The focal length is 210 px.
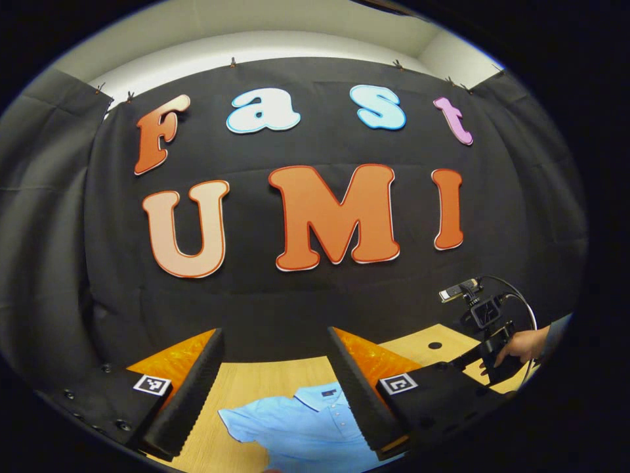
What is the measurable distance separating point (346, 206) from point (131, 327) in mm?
893

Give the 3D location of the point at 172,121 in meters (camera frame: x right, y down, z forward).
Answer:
(-0.476, -0.483, 0.512)

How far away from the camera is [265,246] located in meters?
0.56

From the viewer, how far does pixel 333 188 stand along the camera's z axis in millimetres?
582

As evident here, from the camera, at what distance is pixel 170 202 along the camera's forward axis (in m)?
0.52

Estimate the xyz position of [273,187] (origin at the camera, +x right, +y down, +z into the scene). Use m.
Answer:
(-0.110, -0.156, 0.563)

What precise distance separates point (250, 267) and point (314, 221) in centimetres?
23.0

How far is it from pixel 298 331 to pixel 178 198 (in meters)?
0.60

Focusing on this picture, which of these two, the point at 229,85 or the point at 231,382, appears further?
the point at 229,85

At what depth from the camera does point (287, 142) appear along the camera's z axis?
0.57 meters

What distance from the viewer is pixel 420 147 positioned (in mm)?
622

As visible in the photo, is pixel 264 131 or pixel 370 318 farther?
pixel 370 318

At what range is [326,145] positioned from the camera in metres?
0.58

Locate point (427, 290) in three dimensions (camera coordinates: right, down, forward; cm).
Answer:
(41.5, 20.8, 65.8)

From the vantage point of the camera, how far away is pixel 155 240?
20.40 inches

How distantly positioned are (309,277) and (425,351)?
0.53 meters

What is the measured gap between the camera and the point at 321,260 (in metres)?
0.59

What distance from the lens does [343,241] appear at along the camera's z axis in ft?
1.93

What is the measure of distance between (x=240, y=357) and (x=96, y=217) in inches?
32.00

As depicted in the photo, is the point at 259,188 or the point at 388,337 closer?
the point at 259,188

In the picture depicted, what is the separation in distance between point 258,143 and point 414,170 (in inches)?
19.91
